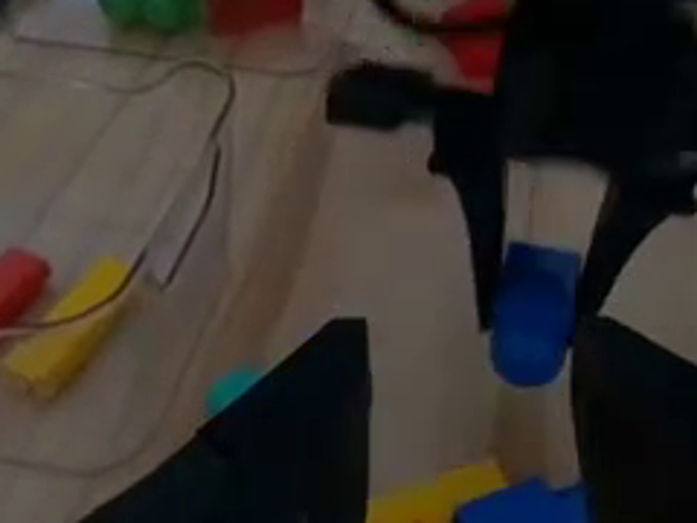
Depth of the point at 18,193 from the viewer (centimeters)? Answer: 52.8 cm
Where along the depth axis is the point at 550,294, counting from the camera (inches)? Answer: 14.7 in
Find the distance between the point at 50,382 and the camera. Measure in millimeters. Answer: 423 mm
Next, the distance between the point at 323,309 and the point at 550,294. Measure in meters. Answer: 0.132 m
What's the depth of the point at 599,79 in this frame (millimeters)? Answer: 278 mm
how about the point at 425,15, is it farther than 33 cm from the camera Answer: Yes
